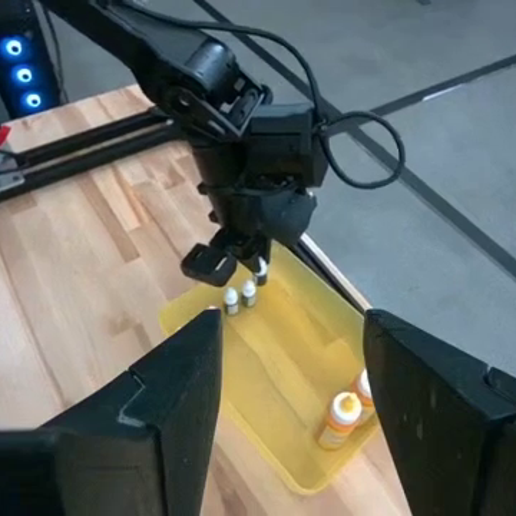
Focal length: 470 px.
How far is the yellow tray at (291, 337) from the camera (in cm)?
57.3
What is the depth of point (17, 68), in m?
1.90
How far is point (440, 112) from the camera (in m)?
2.39
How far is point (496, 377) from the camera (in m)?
0.07
